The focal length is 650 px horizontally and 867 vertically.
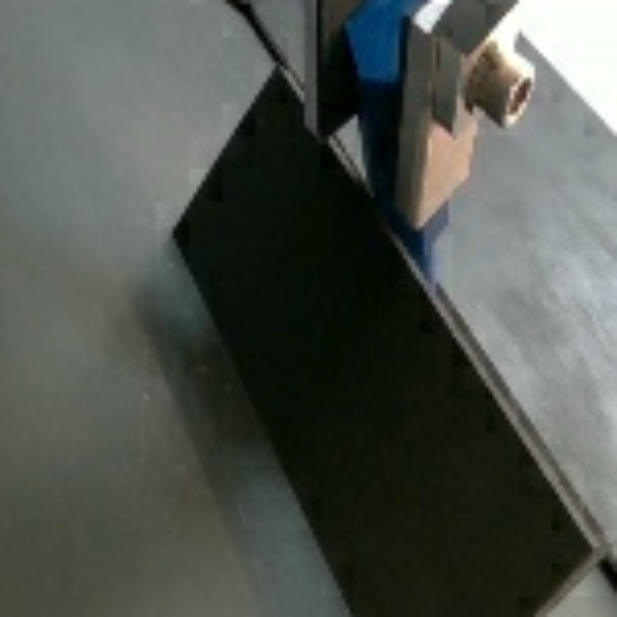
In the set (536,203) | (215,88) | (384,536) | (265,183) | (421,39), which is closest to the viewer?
(421,39)

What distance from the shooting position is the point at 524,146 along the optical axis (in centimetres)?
45.4

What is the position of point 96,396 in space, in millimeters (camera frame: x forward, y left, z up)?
(125, 40, -12)

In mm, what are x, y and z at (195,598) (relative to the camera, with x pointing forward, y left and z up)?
(113, 19, -37)

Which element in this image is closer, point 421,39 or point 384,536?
point 421,39

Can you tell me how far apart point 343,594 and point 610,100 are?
22.39 inches

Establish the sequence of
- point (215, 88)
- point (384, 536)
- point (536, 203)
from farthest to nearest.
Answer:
point (536, 203), point (215, 88), point (384, 536)

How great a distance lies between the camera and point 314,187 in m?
0.163

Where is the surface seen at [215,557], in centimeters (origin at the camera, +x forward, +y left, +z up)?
(12.3, 1.7, -3.5)

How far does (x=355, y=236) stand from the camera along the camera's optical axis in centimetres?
15.5

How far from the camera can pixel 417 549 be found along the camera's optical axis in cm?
13.8

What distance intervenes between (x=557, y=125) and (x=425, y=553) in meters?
0.392

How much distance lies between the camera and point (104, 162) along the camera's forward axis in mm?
184

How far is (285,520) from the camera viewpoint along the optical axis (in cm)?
14.7

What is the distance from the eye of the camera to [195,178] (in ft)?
0.751

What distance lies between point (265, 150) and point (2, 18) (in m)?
0.086

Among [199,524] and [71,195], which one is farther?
[71,195]

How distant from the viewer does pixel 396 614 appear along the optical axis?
13.9cm

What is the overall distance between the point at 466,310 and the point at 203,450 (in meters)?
0.276

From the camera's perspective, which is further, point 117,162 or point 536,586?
point 117,162

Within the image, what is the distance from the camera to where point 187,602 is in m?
0.111

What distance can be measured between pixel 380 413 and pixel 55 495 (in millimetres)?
71

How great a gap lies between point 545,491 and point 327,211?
0.233 ft
